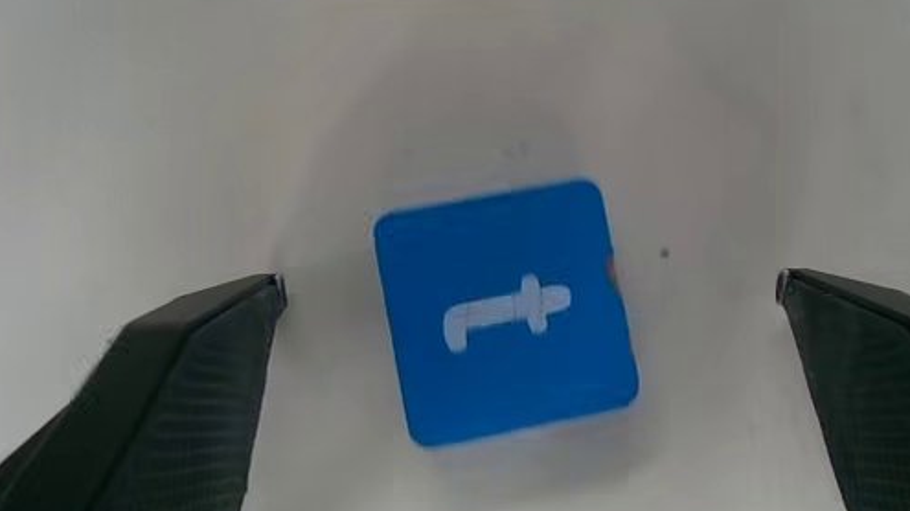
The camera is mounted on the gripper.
(1) Could you tell me the width of the blue block?
Options: 62 mm | 13 mm | 132 mm | 29 mm
Solution: 29 mm
(2) What is the depth value of the blue block?
Options: 20 mm | 90 mm | 43 mm | 9 mm
Solution: 90 mm
